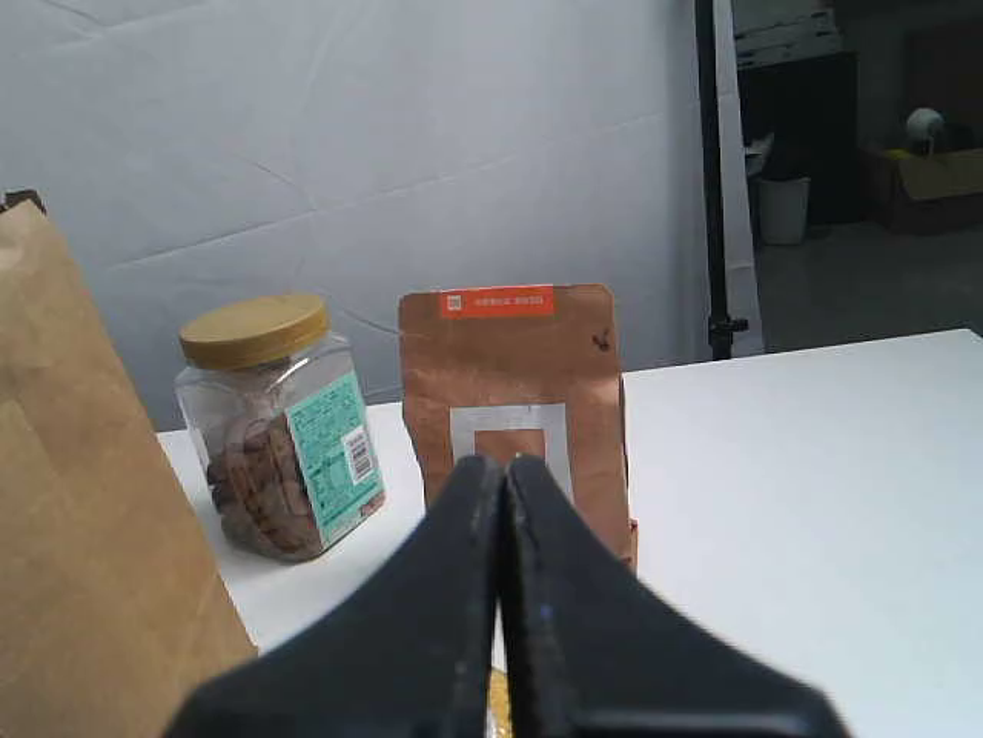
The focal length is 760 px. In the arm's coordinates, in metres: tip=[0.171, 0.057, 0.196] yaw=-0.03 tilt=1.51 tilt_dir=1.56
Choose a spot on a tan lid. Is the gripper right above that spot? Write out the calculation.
Tan lid: pixel (255, 331)
Spot straight below the gripper: below the picture
Offset right in the picture: about -0.167 m
Offset up in the picture: about 0.351 m
Picture right, in the arm's axes = (cos(yaw), sin(yaw)) = (cos(-0.03), sin(-0.03)) = (1.000, -0.030)
Picture up, in the arm's axes = (-sin(yaw), cos(yaw)) = (0.030, 1.000)
Move = offset right * picture right + offset up * picture up = -0.167 * (1.000, -0.030) + 0.351 * (0.030, 1.000) = (-0.156, 0.356) m
Goal = tip + move = (0.171, 0.057) + (-0.156, 0.356) = (0.015, 0.413) m
Distance to move = sqrt((-0.156)^2 + 0.356^2) = 0.389 m
Lined up (within 0.02 m)? 0.389 >= 0.02, so no
